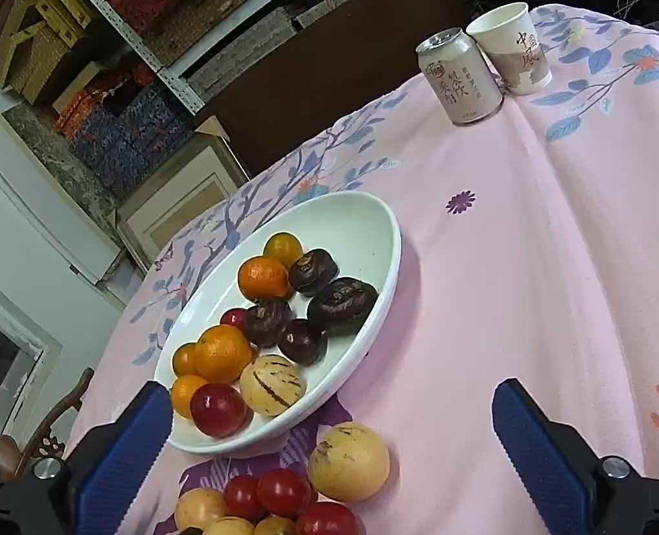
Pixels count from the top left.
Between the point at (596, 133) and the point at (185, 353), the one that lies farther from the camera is the point at (185, 353).
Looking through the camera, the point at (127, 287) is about 150.7 cm away.
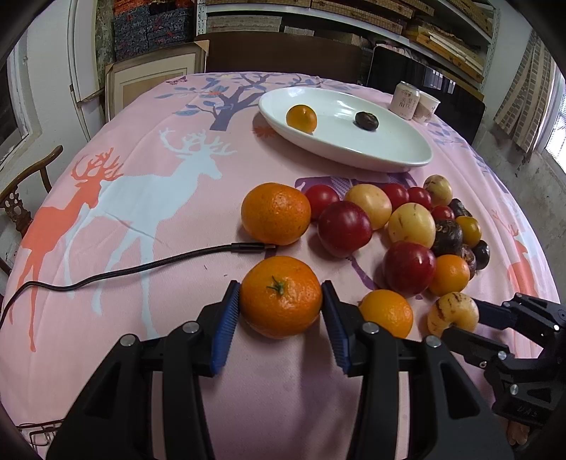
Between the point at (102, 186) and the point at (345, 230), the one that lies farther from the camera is the point at (102, 186).
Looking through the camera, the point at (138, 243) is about 14.0 cm away.
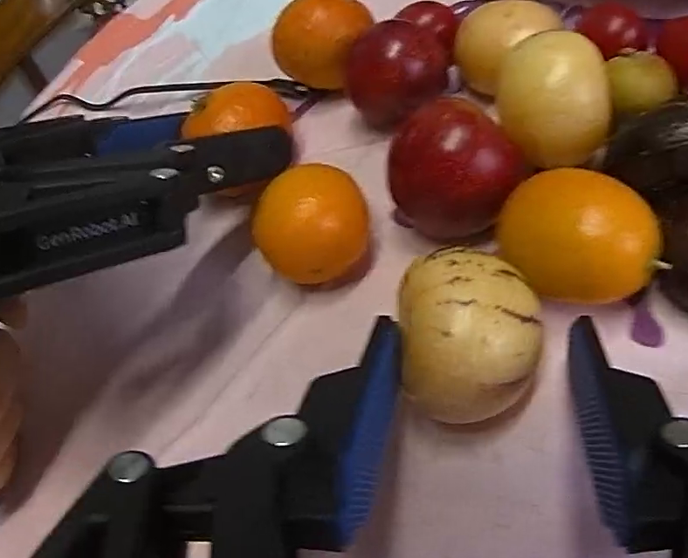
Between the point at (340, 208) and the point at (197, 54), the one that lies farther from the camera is the point at (197, 54).
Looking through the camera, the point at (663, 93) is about 13.7 cm away.
